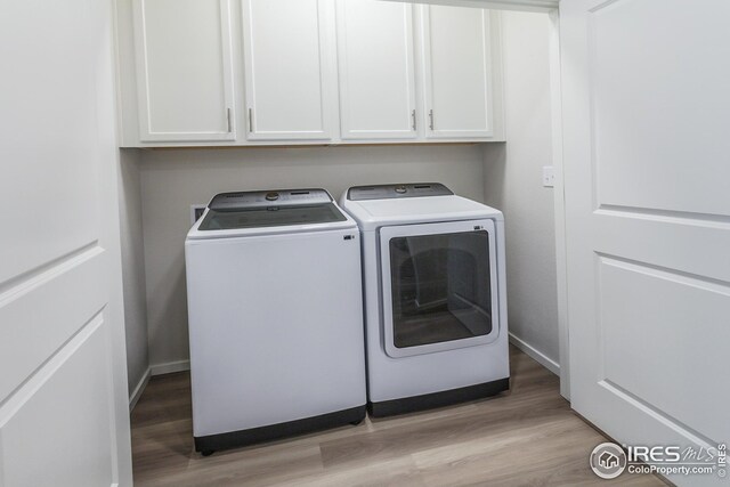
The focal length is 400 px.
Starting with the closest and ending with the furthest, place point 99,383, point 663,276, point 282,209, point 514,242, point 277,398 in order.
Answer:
point 99,383 → point 663,276 → point 277,398 → point 282,209 → point 514,242

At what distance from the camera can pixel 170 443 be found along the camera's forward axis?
1.78 metres

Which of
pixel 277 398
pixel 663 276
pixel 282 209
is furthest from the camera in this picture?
pixel 282 209

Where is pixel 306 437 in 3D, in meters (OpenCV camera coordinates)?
(-0.26, 0.86, 1.79)

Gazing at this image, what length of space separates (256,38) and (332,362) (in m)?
1.69

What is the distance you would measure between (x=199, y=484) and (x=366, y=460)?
2.11ft

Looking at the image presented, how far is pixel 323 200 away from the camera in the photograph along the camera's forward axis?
2.25 m

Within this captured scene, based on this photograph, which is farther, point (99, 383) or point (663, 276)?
point (663, 276)

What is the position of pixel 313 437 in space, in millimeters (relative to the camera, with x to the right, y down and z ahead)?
(-231, 861, 1793)

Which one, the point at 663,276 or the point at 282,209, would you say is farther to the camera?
the point at 282,209

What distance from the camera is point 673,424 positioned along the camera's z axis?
1364 millimetres

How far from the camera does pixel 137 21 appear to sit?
1.98 m

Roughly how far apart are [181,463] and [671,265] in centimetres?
195

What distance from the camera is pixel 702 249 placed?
3.95ft

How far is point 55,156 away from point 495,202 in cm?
245

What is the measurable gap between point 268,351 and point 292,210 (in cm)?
74

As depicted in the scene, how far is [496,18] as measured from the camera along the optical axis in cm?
247

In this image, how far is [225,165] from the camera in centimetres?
244

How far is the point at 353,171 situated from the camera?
2.64 m

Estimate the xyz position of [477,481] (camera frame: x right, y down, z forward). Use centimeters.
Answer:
(41, 87, 148)

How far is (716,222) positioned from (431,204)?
120 cm

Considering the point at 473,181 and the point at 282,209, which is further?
the point at 473,181

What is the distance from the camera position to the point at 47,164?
32.5 inches
